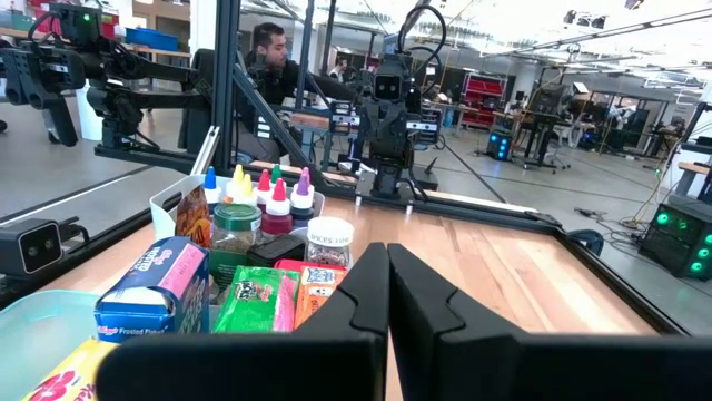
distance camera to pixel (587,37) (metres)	4.7
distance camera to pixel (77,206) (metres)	2.4
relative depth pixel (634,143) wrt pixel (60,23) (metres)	4.4
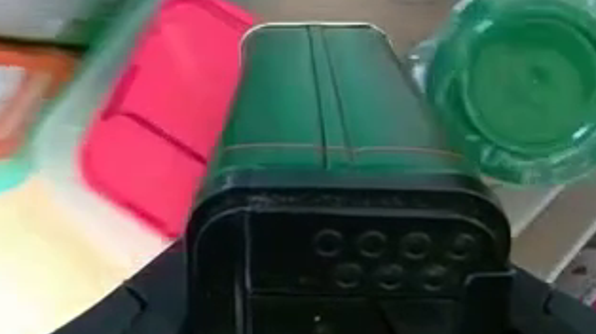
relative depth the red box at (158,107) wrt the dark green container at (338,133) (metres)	0.1
